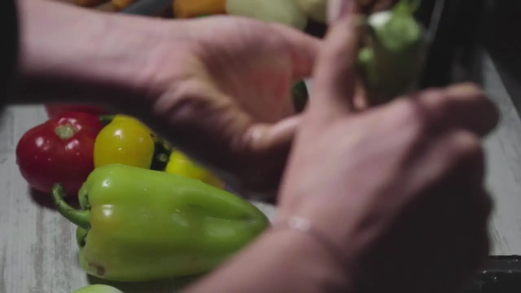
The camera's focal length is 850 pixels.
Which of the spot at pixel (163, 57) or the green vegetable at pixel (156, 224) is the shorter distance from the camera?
the spot at pixel (163, 57)

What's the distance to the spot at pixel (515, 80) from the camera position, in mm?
about 724 mm

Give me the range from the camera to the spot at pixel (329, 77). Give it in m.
about 0.427 m

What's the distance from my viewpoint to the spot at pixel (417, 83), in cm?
about 44.3 cm

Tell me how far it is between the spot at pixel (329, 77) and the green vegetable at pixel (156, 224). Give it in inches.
about 8.4 in

